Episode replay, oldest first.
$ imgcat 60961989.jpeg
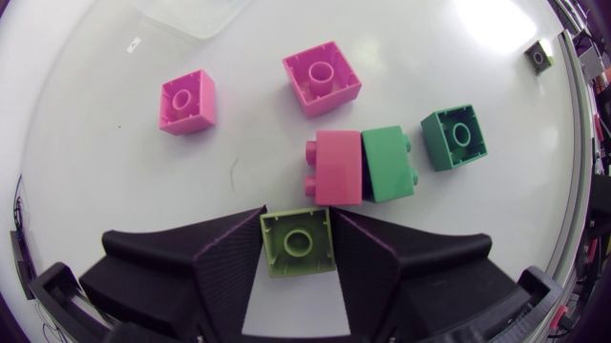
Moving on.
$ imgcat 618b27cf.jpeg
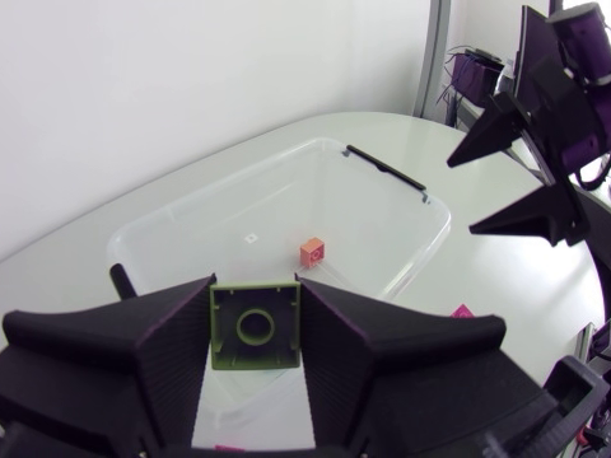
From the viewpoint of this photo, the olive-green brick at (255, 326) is 3.8 inches away.
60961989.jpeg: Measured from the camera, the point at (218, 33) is 5.6 inches away.
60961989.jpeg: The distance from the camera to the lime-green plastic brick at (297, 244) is 4.0 inches.
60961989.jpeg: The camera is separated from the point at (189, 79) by 4.5 inches.
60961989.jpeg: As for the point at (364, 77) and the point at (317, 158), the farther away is the point at (364, 77).
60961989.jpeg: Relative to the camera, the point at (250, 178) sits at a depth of 4.8 inches.
